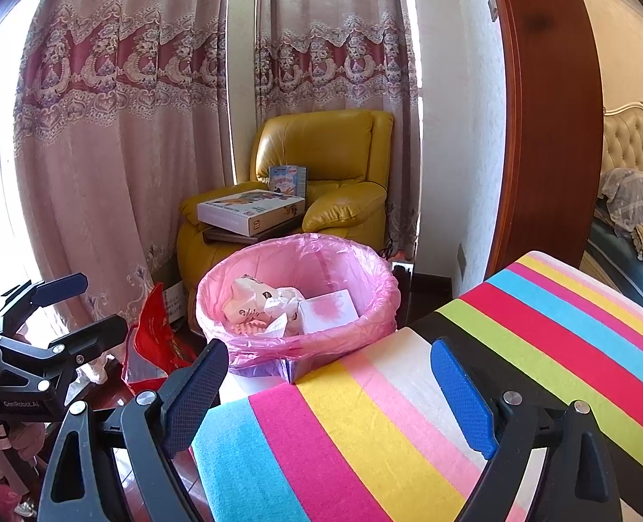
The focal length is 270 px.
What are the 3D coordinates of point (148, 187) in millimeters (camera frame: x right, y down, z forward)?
(-804, -348, 1053)

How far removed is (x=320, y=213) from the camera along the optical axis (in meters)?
0.932

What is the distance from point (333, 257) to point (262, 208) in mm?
698

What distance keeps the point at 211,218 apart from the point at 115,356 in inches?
31.74

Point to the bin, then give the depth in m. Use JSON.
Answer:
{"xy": [302, 344], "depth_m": 0.224}

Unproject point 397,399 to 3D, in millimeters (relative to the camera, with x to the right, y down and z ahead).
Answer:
(62, 113, 196)

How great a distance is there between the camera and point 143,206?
1042mm

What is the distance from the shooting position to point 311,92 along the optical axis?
1.576 metres

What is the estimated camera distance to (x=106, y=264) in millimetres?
869

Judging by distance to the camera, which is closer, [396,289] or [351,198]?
[396,289]

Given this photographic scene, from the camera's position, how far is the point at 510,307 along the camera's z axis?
280 millimetres

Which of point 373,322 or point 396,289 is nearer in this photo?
point 373,322

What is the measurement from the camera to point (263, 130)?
1.517 m

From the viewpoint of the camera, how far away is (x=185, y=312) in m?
1.304

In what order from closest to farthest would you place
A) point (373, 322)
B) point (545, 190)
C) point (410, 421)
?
point (410, 421), point (373, 322), point (545, 190)

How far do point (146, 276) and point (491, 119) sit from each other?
147.1 cm

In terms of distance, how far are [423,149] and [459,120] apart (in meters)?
0.266

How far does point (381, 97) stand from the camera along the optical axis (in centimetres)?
141.7

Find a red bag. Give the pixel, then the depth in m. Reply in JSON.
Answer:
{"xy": [152, 340], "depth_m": 0.723}

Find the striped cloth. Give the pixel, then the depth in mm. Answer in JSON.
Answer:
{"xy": [417, 419], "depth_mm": 176}
